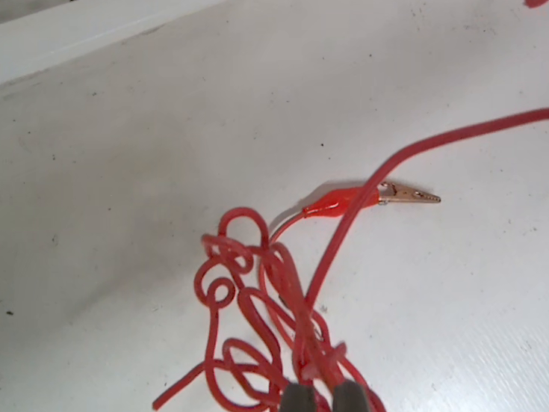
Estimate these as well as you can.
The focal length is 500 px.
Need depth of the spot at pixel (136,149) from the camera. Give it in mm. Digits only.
259
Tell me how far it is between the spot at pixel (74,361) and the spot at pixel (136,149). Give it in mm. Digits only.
92
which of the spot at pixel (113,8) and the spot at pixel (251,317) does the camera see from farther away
spot at pixel (251,317)
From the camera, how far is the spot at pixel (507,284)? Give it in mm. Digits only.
284
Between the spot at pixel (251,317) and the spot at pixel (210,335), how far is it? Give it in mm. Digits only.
20
